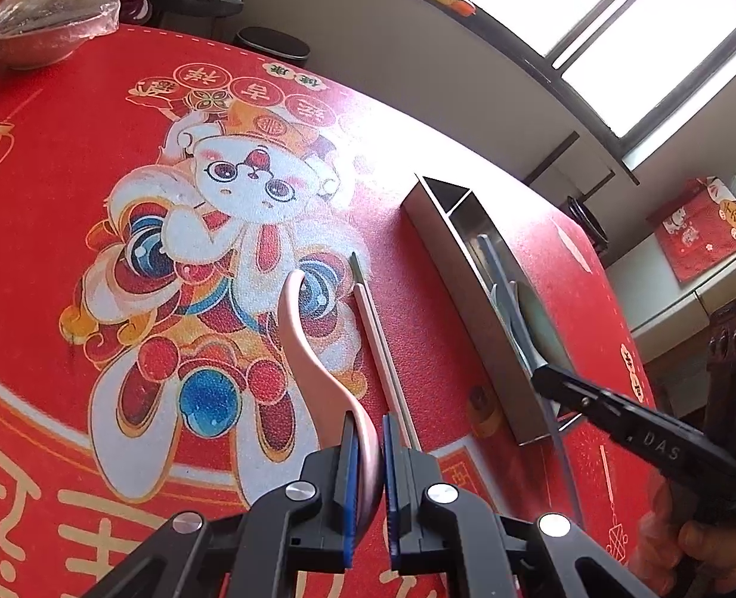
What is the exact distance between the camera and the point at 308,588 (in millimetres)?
146

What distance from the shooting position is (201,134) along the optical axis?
0.959 feet

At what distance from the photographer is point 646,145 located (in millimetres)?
1348

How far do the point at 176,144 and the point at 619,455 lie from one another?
1.969ft

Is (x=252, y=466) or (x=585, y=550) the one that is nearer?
(x=585, y=550)

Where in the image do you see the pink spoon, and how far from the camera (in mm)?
(312, 360), 133 mm

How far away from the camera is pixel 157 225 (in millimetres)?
221

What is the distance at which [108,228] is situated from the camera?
0.652 ft

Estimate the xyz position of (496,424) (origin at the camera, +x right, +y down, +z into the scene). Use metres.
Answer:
(0.107, 0.103, 0.278)

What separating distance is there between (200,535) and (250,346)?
0.522 ft

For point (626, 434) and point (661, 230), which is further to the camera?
point (661, 230)

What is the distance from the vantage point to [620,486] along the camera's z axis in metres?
0.33

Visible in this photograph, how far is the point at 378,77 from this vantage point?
112.1cm

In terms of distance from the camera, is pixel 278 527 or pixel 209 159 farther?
pixel 209 159

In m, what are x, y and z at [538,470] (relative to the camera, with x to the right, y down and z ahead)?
(0.152, 0.149, 0.274)

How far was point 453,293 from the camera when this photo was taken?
333 mm

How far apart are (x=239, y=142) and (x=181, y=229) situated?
0.13 metres
